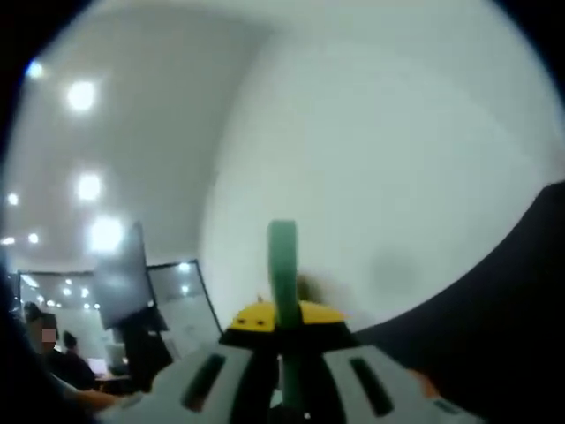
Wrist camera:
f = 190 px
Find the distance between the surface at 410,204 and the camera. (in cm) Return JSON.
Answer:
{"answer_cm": 41.9}
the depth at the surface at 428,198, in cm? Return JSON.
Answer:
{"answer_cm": 37.8}
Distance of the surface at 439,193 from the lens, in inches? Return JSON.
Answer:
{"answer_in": 13.9}
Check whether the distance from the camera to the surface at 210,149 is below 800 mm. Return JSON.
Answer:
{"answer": false}
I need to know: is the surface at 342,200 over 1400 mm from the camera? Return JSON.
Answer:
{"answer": false}
